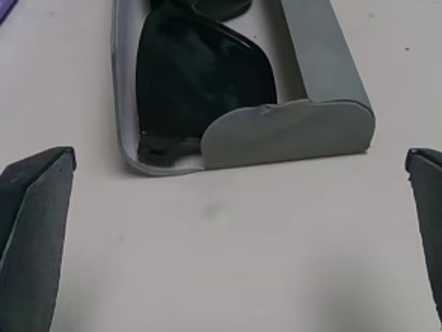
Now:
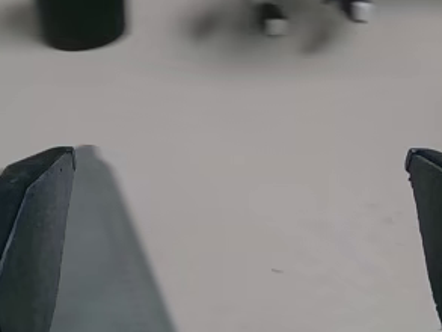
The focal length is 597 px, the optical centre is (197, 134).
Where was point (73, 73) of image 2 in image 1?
out of view
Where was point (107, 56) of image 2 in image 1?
out of view
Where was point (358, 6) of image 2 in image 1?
out of view
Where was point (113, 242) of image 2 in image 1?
out of view
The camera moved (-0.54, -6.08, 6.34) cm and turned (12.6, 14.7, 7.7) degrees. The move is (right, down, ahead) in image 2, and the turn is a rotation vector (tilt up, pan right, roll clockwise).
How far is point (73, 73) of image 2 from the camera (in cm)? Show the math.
In image 1: out of view, so can't triangulate
Estimated depth ≈ 38.6 cm
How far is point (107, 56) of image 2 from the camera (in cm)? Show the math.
In image 1: out of view, so can't triangulate
Estimated depth ≈ 40.3 cm
